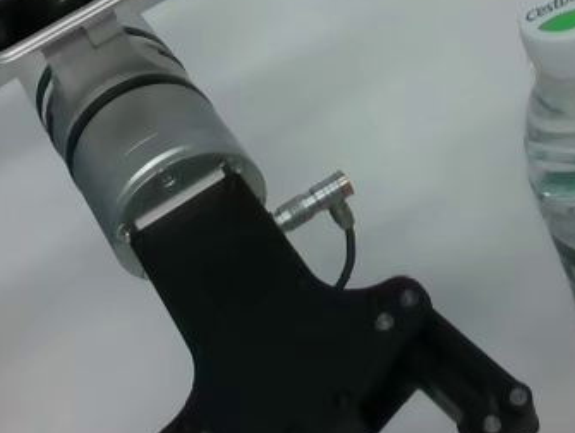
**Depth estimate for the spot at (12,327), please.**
61.7 centimetres or so.

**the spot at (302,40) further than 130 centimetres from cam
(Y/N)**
N

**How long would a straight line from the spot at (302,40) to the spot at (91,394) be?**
Around 26.9 centimetres, point to point.

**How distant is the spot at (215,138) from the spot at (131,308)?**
Somewhere around 25.8 centimetres.

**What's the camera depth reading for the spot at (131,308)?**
58.8 centimetres from the camera.

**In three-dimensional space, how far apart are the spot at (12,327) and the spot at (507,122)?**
They're about 30.7 centimetres apart.

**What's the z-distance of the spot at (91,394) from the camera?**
It's roughly 55.9 centimetres from the lens.

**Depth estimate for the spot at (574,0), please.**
Approximately 33.5 centimetres.

